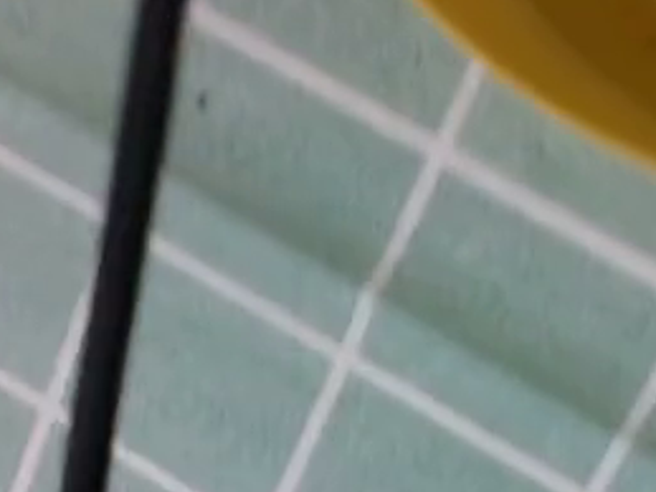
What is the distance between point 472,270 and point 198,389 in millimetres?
58

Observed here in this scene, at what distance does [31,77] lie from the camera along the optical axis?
10.89 inches

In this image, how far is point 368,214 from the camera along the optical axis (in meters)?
0.255

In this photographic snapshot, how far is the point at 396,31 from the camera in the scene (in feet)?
0.812

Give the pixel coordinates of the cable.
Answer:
[110, 412]

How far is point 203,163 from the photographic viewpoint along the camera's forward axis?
266mm

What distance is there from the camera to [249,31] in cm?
25.8

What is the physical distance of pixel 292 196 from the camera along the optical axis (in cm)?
26.0

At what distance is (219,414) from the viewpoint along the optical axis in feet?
0.901

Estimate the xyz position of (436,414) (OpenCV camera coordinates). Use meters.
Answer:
(0.018, 0.028, 0.257)

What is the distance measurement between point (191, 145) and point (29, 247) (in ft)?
0.130

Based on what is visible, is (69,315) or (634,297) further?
(69,315)

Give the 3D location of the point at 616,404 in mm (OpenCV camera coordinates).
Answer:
(46, 25, 243)

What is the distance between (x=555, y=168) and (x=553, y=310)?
23mm

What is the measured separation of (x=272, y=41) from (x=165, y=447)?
0.251 feet

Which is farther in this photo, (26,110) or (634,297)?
(26,110)

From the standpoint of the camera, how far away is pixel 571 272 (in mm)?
242

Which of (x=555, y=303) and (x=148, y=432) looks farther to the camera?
(x=148, y=432)
